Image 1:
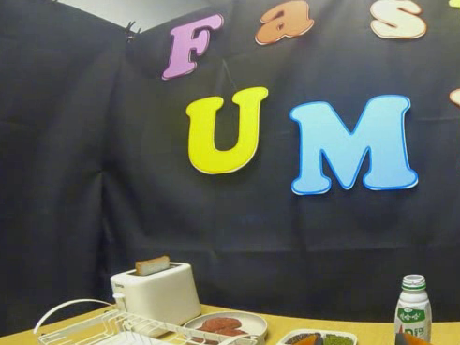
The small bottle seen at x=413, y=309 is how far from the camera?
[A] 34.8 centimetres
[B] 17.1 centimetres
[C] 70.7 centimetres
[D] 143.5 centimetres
[A]
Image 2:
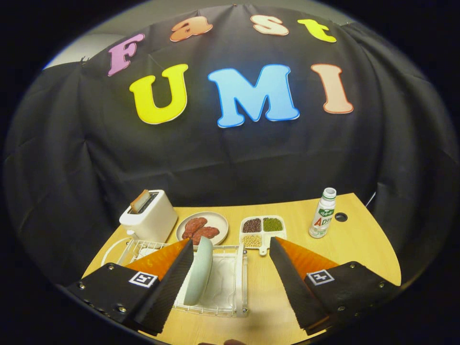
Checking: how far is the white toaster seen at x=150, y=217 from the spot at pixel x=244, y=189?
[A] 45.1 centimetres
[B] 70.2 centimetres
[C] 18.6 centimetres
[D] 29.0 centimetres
[A]
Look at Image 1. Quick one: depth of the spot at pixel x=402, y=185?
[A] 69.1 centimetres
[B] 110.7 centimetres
[A]
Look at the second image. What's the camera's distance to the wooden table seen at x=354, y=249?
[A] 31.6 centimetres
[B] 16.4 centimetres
[A]
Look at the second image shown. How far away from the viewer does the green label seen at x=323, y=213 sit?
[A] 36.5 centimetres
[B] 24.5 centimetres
[A]
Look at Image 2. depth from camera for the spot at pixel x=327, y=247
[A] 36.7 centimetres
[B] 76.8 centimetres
[A]
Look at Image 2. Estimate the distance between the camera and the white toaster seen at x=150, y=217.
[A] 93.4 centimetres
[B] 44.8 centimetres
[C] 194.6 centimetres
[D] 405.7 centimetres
[B]
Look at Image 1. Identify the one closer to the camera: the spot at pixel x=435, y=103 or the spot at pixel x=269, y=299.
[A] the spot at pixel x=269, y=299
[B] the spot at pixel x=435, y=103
[B]
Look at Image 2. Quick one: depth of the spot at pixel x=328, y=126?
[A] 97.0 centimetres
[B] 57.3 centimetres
[B]
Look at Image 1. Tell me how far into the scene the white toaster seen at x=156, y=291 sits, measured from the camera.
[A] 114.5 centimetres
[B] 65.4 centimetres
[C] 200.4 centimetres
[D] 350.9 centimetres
[B]
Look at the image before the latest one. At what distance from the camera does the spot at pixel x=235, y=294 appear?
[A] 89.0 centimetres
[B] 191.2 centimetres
[A]
